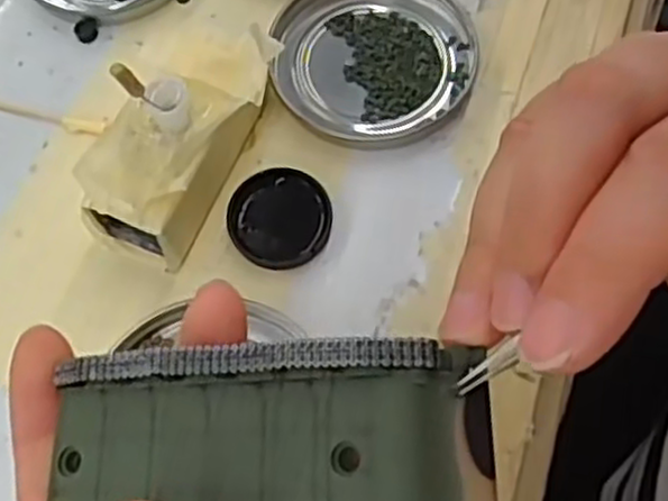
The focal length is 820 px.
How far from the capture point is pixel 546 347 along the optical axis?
5.98 inches

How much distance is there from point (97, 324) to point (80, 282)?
0.017m

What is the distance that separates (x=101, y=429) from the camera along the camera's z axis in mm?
190

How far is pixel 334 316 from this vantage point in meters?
0.282

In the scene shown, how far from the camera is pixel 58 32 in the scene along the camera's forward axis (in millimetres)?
330

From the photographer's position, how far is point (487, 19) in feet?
1.054

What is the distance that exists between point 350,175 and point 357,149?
1.1 cm

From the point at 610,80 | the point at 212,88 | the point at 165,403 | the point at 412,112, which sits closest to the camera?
the point at 610,80

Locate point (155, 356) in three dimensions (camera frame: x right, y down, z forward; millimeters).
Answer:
(-38, 22, 181)

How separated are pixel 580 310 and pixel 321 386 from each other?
5.3 cm

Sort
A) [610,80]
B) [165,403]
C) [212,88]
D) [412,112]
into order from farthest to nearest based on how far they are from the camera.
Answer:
[412,112] → [212,88] → [165,403] → [610,80]

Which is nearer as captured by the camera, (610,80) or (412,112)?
(610,80)

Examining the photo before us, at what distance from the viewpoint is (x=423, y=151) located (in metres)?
0.304

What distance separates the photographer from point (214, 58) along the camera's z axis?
28.1 centimetres

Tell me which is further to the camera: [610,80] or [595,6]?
[595,6]

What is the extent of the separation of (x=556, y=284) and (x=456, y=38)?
0.618ft

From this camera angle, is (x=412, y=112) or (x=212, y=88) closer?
(x=212, y=88)

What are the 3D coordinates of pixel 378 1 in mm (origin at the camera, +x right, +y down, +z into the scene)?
(18, -101, 326)

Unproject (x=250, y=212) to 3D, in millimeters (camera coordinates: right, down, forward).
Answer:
(-30, -14, 295)

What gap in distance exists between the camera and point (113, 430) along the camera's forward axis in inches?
7.44

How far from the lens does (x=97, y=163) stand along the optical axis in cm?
26.3

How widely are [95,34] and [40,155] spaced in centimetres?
5.8

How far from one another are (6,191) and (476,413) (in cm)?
20.7
